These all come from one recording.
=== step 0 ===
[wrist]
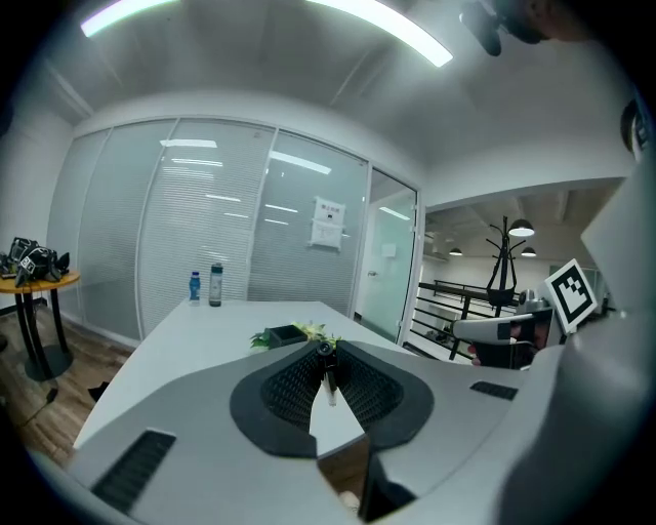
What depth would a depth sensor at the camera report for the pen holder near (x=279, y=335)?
0.43 m
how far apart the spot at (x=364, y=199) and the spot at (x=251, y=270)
1.40 m
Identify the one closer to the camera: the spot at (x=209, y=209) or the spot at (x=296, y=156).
The spot at (x=209, y=209)
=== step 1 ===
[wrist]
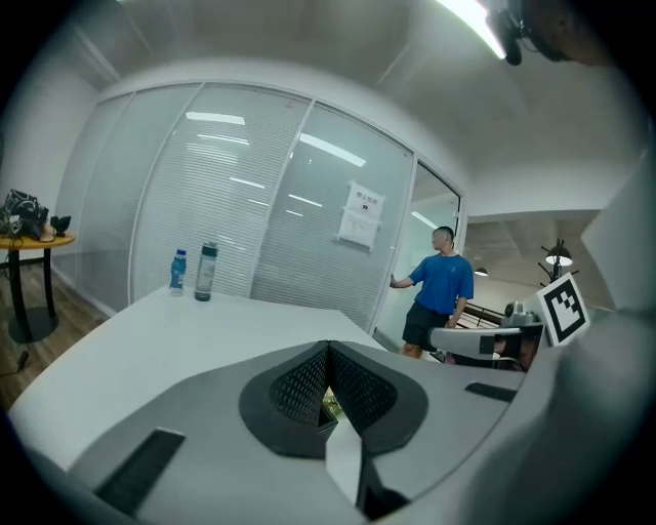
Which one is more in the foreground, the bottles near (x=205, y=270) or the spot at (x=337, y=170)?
The bottles near (x=205, y=270)
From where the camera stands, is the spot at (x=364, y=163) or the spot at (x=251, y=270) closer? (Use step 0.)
The spot at (x=251, y=270)
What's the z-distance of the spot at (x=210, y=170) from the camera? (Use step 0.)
1.06 m
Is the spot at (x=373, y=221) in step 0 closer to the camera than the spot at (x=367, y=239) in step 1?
No
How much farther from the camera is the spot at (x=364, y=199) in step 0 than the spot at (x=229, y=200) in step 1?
0.75 m
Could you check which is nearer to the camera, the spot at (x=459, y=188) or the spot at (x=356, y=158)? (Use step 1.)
The spot at (x=356, y=158)
